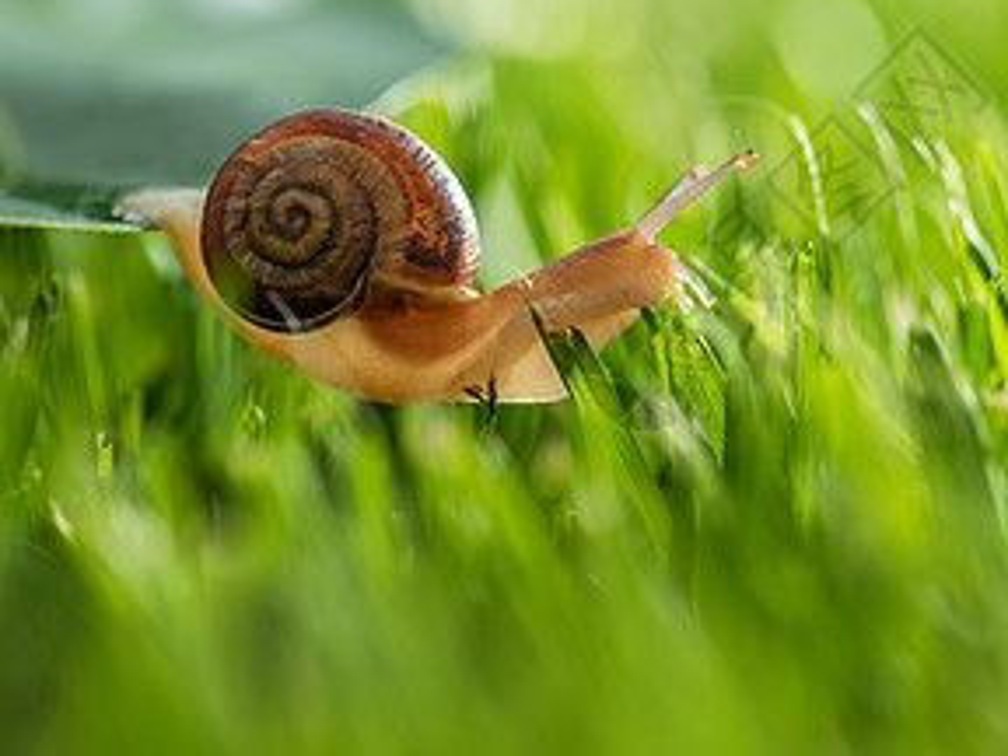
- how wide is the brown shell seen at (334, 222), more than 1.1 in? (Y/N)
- N
